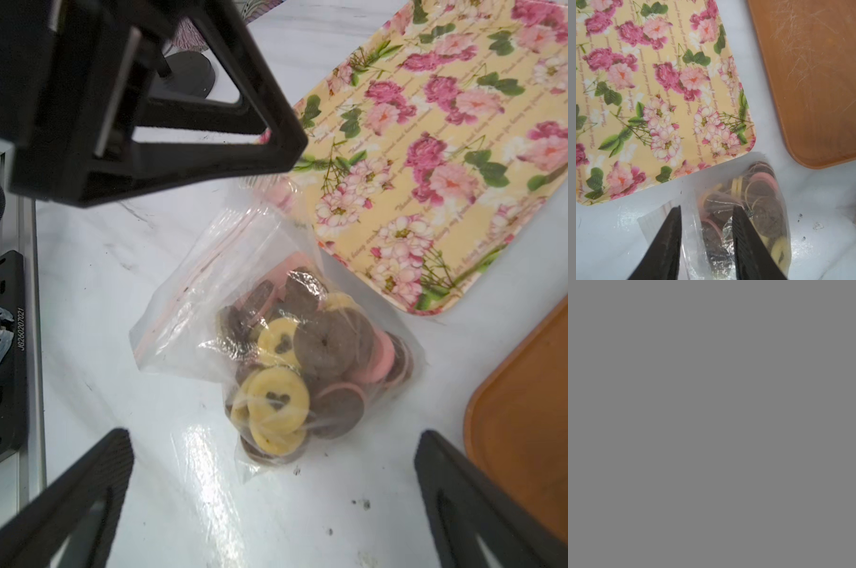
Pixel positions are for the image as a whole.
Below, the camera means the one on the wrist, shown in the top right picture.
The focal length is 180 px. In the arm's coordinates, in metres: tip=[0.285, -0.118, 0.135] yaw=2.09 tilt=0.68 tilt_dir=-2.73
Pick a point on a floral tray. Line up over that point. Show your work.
Floral tray: at (634, 72)
Spot straight below the gripper: (698, 185)
Gap right in the image ≈ -0.082 m
Gap up in the image ≈ 0.126 m
Image right, in the arm's axes = (cos(yaw), sin(yaw)) = (cos(2.09), sin(2.09)) = (-0.496, 0.868)
Image up, in the arm's axes = (-sin(yaw), cos(yaw)) = (-0.868, -0.496)
Move = gap right · image right + gap up · image up = -0.082 · (-0.496, 0.868) + 0.126 · (-0.868, -0.496) = (-0.069, -0.134) m
Target = tip + move = (0.285, -0.118) + (-0.069, -0.134) = (0.216, -0.252) m
Distance to move = √((-0.069)² + (-0.134)²) = 0.151 m
Lined up already (within 0.02 m)? 0.151 ≥ 0.02, so no
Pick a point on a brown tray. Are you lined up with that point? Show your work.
Brown tray: at (841, 72)
Spot straight below the gripper: (698, 185)
Gap right in the image ≈ 0.196 m
Gap up in the image ≈ 0.137 m
Image right, in the arm's axes = (cos(yaw), sin(yaw)) = (cos(2.09), sin(2.09)) = (-0.496, 0.868)
Image up, in the arm's axes = (-sin(yaw), cos(yaw)) = (-0.868, -0.496)
Move = gap right · image right + gap up · image up = 0.196 · (-0.496, 0.868) + 0.137 · (-0.868, -0.496) = (-0.216, 0.102) m
Target = tip + move = (0.285, -0.118) + (-0.216, 0.102) = (0.069, -0.016) m
Distance to move = √((-0.216)² + 0.102²) = 0.239 m
Lined up (within 0.02 m)? 0.239 ≥ 0.02, so no
